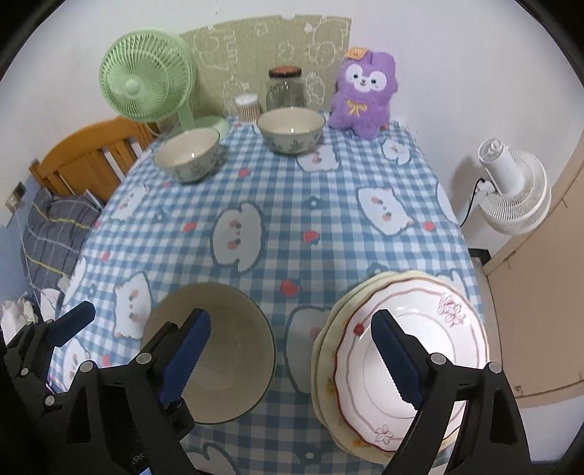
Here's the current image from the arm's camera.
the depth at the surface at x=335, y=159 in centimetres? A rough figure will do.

I'd say 39 cm.

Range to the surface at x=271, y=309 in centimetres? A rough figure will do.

The camera is 26 cm from the surface at x=271, y=309.

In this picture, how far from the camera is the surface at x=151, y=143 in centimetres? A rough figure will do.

It's roughly 50 cm from the lens.

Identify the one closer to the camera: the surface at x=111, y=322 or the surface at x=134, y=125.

The surface at x=111, y=322 is in front.

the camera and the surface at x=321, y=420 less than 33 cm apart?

Yep.

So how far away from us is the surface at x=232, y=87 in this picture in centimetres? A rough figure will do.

46 cm or so.

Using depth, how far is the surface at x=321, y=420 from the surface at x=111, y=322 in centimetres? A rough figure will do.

Somewhere around 31 cm.

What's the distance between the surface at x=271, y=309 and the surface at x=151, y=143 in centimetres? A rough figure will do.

I get 58 cm.

